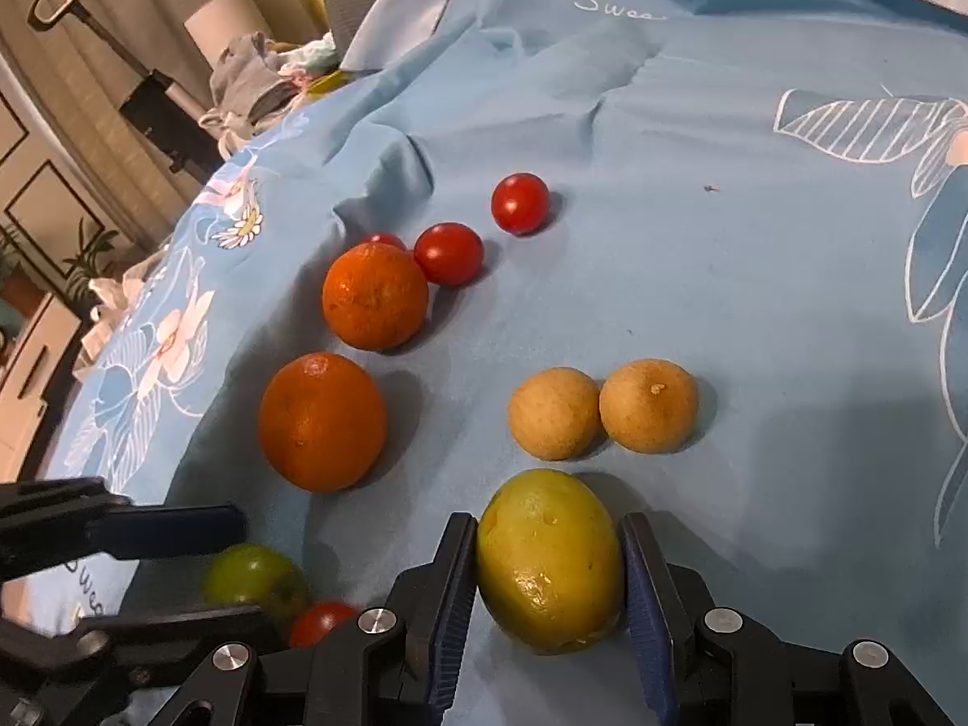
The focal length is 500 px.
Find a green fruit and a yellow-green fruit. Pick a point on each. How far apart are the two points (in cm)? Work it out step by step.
Green fruit: pixel (259, 576), depth ≈ 12.0 cm
Yellow-green fruit: pixel (549, 546), depth ≈ 9.7 cm
Difference across the image ≈ 8.6 cm
Depth difference = 12.0 − 9.7 = 2.3 cm
Distance = √(difference across the image² + depth difference²) = √(8.6² + 2.3²) = 8.9 cm
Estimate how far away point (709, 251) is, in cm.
17.5
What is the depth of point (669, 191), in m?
0.199
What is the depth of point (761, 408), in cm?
13.5
